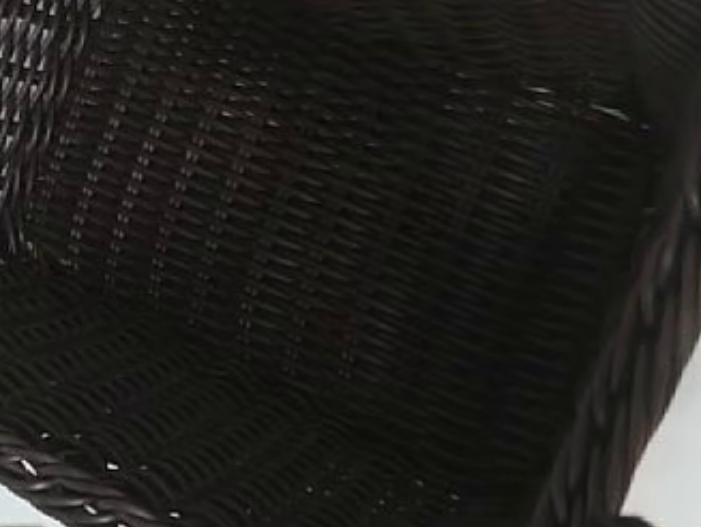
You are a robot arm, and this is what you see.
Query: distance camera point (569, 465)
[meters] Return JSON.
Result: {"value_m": 0.190}
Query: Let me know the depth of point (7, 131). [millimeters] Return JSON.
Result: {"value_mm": 377}
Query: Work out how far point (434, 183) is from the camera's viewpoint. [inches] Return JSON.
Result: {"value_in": 13.1}
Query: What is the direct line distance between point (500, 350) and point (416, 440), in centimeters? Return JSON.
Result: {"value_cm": 3.6}
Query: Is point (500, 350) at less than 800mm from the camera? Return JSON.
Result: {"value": true}
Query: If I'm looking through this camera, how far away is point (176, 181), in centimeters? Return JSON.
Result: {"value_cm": 36.8}
